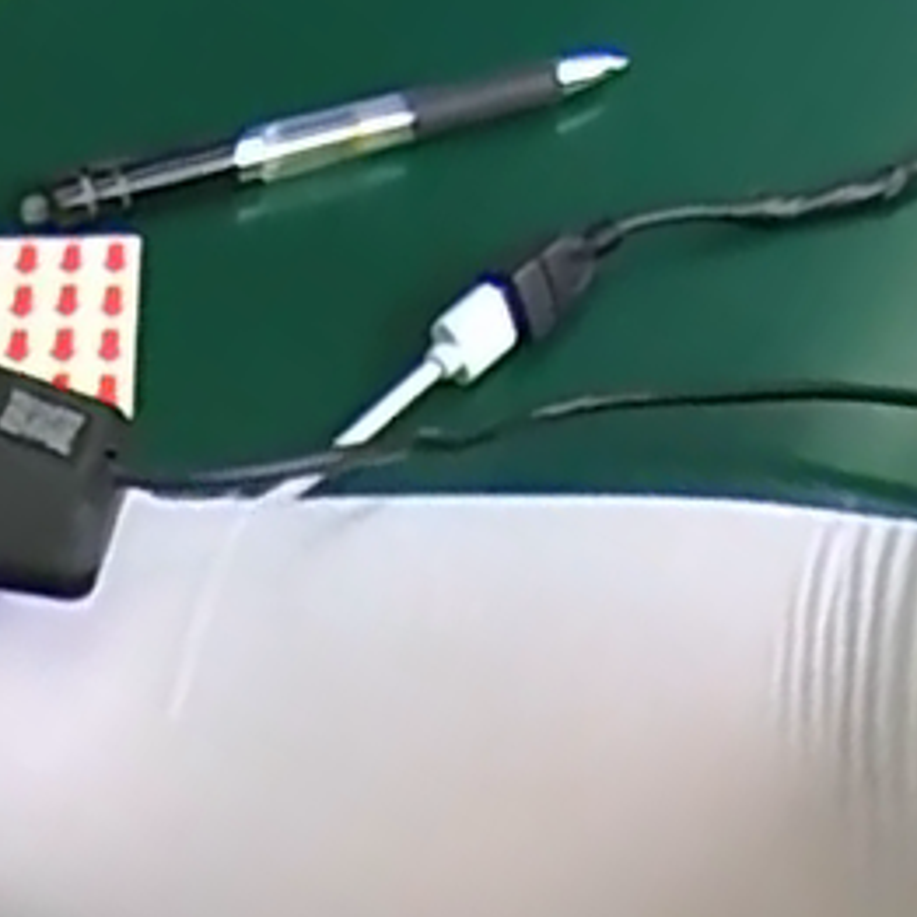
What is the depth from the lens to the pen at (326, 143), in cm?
43.6
